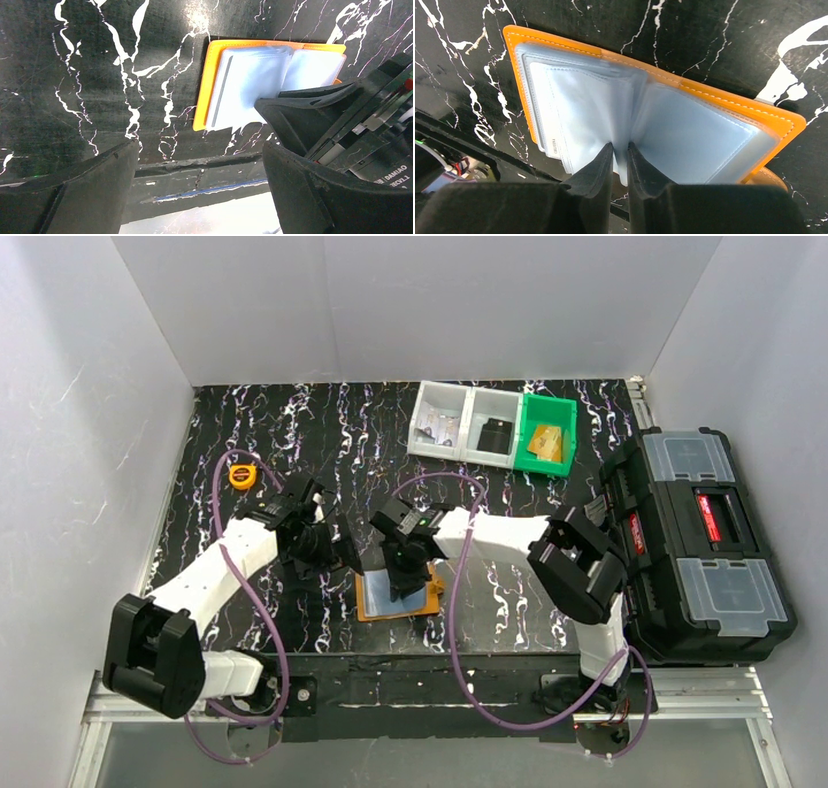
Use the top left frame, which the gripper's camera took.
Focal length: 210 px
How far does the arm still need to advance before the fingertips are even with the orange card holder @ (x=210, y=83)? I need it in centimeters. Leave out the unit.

7.4

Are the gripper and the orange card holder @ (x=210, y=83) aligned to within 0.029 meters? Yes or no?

yes

